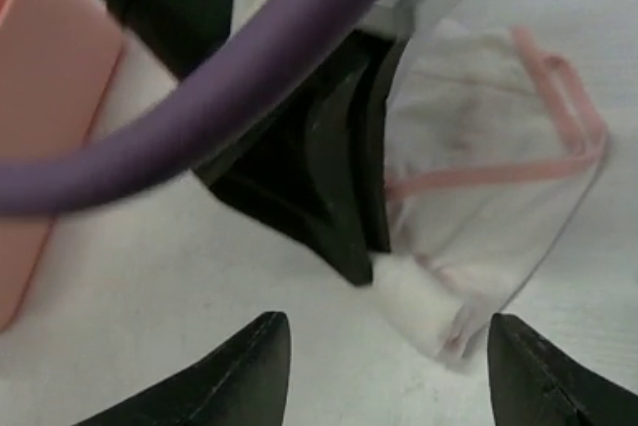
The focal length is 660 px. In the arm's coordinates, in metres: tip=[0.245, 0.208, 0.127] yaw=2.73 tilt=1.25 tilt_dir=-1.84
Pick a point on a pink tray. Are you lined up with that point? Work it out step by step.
Pink tray: at (0, 67)
Spot straight below the gripper: (508, 385)
Gap right in the image ~ -0.249 m
Gap up in the image ~ 0.170 m
Image right, in the arm's axes = (cos(yaw), sin(yaw)) = (cos(2.73), sin(2.73)) = (-0.916, 0.400)
Image up, in the arm's axes = (-sin(yaw), cos(yaw)) = (-0.400, -0.916)
Move = gap right * image right + gap up * image up = -0.249 * (-0.916, 0.400) + 0.170 * (-0.400, -0.916) = (0.160, -0.255) m
New position = tip + move = (0.245, 0.208) + (0.160, -0.255) = (0.405, -0.047) m
Length of the move = sqrt(0.160**2 + (-0.255)**2) = 0.301 m
Lined up (within 0.02 m)? 0.301 >= 0.02, so no
